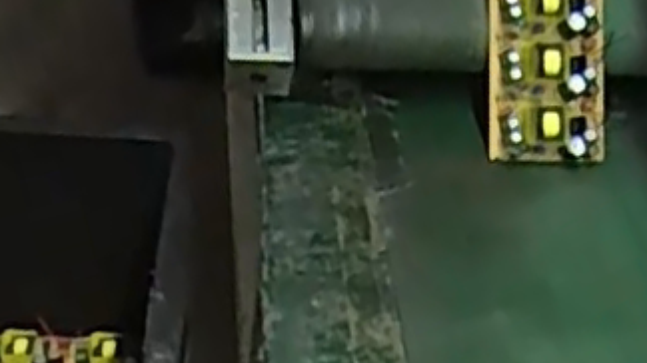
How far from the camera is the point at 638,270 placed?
708 millimetres

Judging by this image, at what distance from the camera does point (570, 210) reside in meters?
0.75

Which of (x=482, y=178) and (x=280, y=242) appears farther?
(x=482, y=178)

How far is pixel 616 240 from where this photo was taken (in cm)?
72.9

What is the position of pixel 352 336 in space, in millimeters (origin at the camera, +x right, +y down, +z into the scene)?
(15, 83, 619)

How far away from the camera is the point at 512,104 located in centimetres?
77.9

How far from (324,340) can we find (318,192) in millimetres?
136

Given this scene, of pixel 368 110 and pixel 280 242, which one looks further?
pixel 368 110

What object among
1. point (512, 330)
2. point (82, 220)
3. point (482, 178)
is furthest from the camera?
point (82, 220)

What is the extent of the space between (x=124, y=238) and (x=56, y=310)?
0.299 ft

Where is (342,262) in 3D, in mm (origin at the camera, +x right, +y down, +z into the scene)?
(11, 47, 673)

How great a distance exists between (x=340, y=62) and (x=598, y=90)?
0.577 feet

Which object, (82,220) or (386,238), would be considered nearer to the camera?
(386,238)

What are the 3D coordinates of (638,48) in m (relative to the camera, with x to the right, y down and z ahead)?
(0.217, -0.091, 0.814)

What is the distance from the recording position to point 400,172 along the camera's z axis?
29.86 inches

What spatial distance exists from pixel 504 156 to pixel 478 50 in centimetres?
7.4

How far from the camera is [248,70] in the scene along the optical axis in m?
0.76

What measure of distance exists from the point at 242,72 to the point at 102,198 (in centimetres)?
16.3

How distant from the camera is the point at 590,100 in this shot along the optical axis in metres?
0.79

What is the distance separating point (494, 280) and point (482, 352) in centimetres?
7.0

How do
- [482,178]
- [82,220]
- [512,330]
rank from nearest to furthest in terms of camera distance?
[512,330], [482,178], [82,220]

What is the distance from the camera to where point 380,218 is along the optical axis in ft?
2.33

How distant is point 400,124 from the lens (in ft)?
2.63
